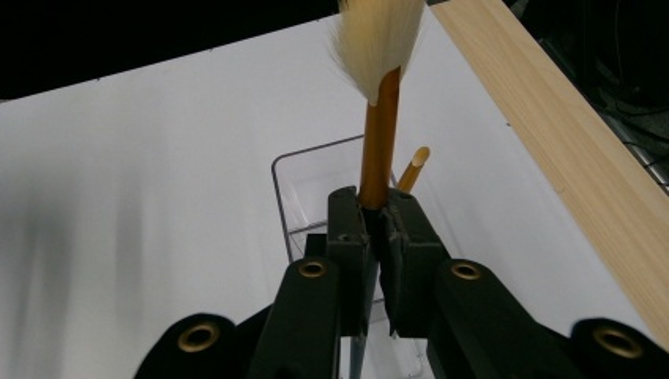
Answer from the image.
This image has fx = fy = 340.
Operator: Is the gap between the camera and the brush at pixel 379,133 smaller than 39mm?
Robot: no
Operator: Depth of the point at 185,97 from the viewer? Reply in plain English.
Robot: Looking through the camera, the point at 185,97 is about 354mm away.
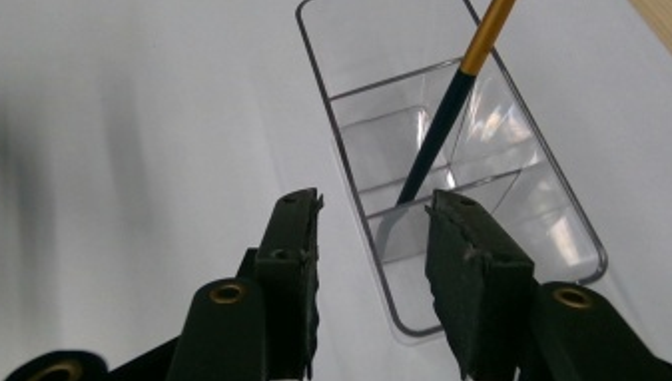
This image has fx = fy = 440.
Operator: Is the gap between the camera and the stick at pixel 451,118 smaller than 100mm?
Robot: no
Operator: Depth of the box at pixel 547,166 from the viewer? Reply in plain English.
Robot: Looking through the camera, the box at pixel 547,166 is about 135mm away.
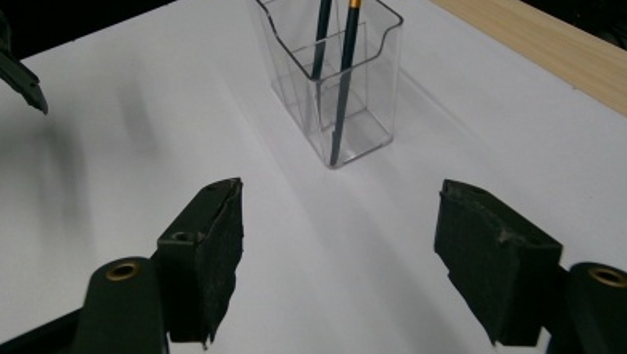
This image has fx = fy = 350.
Operator: Is the gap between the camera and the point at 161,151 smaller than 600mm?
Robot: yes
Operator: Depth of the holder at pixel 335,80 from the viewer? Reply in plain English.
Robot: Looking through the camera, the holder at pixel 335,80 is about 201mm away.
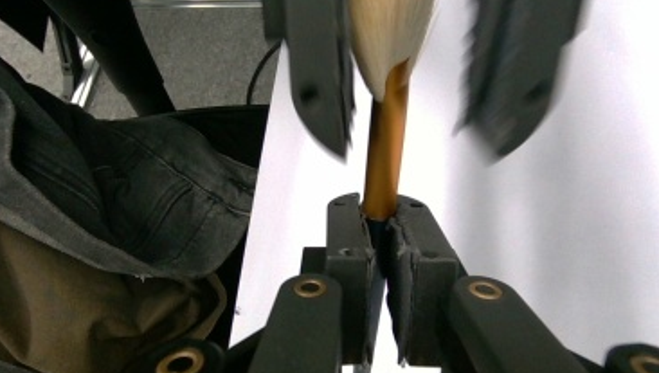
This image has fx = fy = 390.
Operator: Is the gap between the camera and the point at 368,245 smaller than 150mm?
Robot: yes
Operator: Depth of the makeup brush at pixel 386,116 from the viewer? Reply in plain English.
Robot: Looking through the camera, the makeup brush at pixel 386,116 is about 86mm away.
